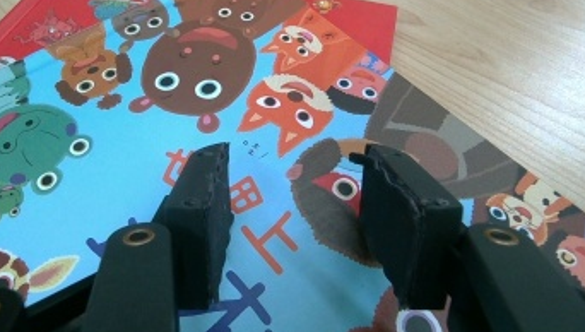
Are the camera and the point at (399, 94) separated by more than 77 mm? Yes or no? yes
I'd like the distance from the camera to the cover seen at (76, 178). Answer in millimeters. approximately 112 mm
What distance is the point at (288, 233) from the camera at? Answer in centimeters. approximately 10.8 cm
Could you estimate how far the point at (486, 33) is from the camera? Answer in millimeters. approximately 188 mm
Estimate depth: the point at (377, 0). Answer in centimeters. approximately 19.6 cm
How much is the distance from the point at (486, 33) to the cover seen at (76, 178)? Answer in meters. approximately 0.193 m
